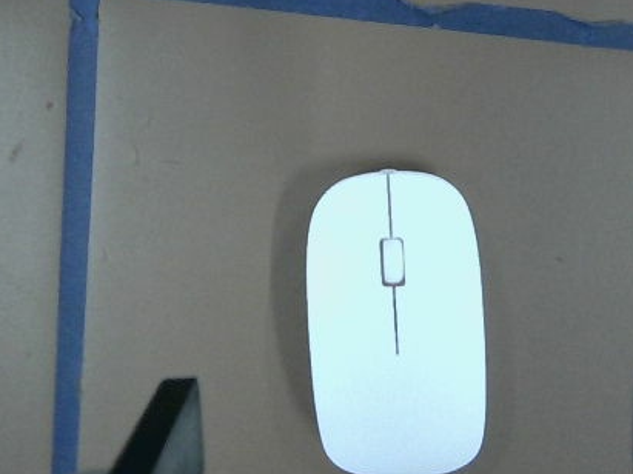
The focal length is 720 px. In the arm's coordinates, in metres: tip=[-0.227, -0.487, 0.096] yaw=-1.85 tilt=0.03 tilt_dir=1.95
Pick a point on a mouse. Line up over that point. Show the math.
Mouse: at (393, 262)
Where the gripper would land: (403, 280)
Offset right in the image ~ -0.004 m
Offset up in the image ~ 0.006 m
Image right, in the arm's axes = (cos(yaw), sin(yaw)) = (cos(-1.85), sin(-1.85)) = (-0.276, -0.961)
Image up, in the arm's axes = (-sin(yaw), cos(yaw)) = (0.961, -0.276)
Move = offset right * image right + offset up * image up = -0.004 * (-0.276, -0.961) + 0.006 * (0.961, -0.276) = (0.007, 0.002) m
Target = tip + move = (-0.227, -0.487) + (0.007, 0.002) = (-0.220, -0.485) m
Distance to move = sqrt(0.007**2 + 0.002**2) = 0.007 m
Lined up before the move (within 0.02 m)? 0.007 < 0.02, so yes
